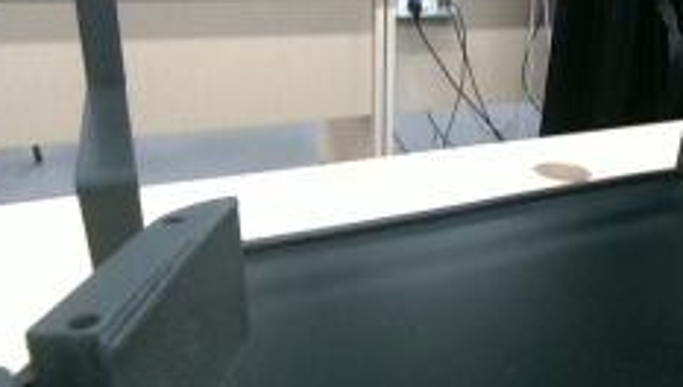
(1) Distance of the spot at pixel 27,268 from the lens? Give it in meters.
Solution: 0.358
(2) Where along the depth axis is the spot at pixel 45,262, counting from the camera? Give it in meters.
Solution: 0.362
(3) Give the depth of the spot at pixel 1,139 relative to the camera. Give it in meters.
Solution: 1.456
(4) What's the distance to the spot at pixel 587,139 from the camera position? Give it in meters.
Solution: 0.576
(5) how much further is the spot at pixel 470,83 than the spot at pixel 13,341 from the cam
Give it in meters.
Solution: 1.494
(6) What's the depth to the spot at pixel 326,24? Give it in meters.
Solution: 1.582
